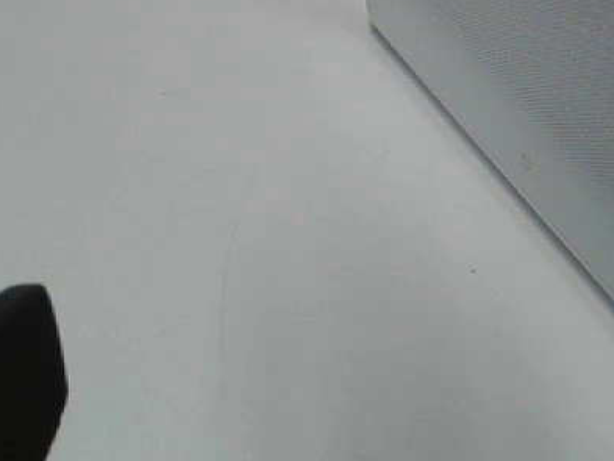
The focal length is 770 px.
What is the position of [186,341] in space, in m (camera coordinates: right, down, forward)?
(-0.060, 0.055, 0.398)

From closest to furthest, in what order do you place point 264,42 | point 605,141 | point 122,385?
point 605,141 < point 122,385 < point 264,42

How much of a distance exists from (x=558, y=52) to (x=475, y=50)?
73 millimetres

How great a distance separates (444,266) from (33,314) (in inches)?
12.68

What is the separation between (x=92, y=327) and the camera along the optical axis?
40.5 cm

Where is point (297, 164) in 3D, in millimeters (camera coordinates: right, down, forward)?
(-6, -39, 463)

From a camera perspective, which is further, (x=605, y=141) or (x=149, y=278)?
(x=149, y=278)

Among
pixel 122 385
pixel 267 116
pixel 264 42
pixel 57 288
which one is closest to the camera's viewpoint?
pixel 122 385

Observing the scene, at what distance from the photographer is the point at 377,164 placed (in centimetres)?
46.1

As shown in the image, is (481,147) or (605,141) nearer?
(605,141)

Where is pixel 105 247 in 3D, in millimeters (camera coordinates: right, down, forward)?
(-110, 9, 434)

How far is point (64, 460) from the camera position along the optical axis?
0.367 metres

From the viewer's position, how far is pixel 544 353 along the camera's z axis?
385 millimetres

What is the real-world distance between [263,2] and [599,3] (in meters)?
0.299

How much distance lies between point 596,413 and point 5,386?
1.047ft

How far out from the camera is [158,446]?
14.51 inches

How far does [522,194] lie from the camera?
1.421 ft

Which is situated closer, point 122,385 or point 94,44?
point 122,385

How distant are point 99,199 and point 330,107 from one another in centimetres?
15.1

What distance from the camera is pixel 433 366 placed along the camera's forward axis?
384mm

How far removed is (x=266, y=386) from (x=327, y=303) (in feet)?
0.176

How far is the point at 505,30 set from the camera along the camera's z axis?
14.94 inches

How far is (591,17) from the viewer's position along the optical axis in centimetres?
31.7
